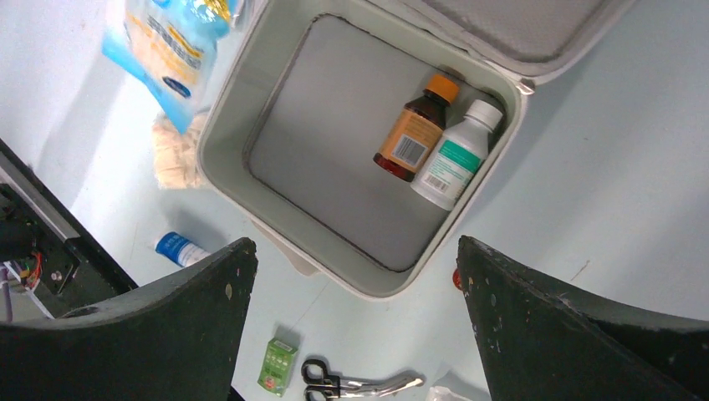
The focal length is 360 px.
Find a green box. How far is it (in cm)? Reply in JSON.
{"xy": [279, 358], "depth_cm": 42.2}
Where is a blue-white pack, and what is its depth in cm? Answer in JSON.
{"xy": [163, 32], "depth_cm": 24.3}
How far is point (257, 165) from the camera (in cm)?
42.4
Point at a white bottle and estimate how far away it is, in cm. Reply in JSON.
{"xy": [459, 154], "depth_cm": 31.6}
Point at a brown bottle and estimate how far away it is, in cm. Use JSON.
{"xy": [415, 135], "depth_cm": 32.8}
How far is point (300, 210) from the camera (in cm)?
41.0
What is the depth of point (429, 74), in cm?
36.0
